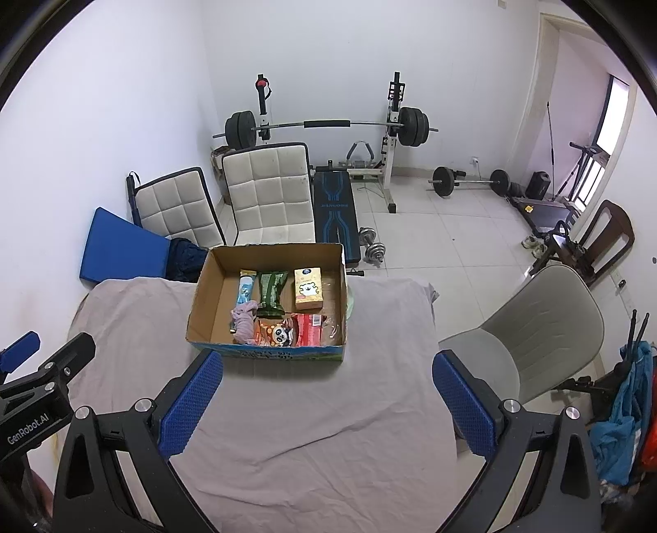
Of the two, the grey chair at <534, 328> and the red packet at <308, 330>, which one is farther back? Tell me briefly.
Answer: That would be the grey chair.
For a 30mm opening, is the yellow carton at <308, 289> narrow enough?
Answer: no
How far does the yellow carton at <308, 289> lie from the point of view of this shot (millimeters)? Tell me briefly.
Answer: About 557mm.
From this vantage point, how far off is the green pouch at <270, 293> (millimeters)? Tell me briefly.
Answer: That's 563mm.
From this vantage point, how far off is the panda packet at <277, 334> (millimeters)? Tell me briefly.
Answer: The depth is 507mm.
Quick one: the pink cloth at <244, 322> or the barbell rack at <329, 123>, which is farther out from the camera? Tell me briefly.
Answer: The barbell rack, it's more distant.
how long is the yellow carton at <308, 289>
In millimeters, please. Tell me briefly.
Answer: It measures roughly 96mm.
